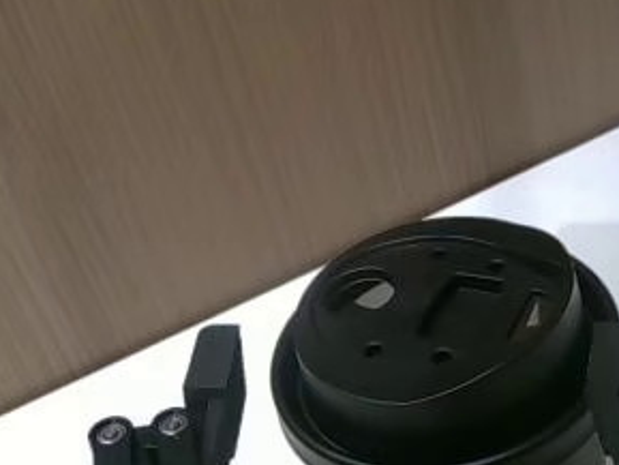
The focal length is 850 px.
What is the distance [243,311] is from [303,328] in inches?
8.09

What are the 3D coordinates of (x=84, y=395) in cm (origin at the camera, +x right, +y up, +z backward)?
(-10.0, -7.3, -39.5)

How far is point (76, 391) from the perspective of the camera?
15.68 inches

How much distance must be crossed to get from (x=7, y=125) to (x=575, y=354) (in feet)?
0.81

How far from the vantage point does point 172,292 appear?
404 millimetres

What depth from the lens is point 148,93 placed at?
359mm

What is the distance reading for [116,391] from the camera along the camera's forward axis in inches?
15.38

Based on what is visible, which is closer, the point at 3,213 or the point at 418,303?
the point at 418,303

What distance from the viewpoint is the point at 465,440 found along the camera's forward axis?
0.594 ft

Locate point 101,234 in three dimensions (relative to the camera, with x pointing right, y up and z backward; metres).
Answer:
(-0.090, 0.000, -0.379)

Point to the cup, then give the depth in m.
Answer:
(440, 365), 0.188 m

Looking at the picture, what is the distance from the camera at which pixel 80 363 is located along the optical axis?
1.319 feet

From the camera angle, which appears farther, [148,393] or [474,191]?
[474,191]

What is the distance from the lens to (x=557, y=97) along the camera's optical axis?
1.445 feet

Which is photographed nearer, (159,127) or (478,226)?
(478,226)

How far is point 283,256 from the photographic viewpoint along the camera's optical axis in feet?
1.37

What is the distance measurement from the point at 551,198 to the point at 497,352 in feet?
0.83
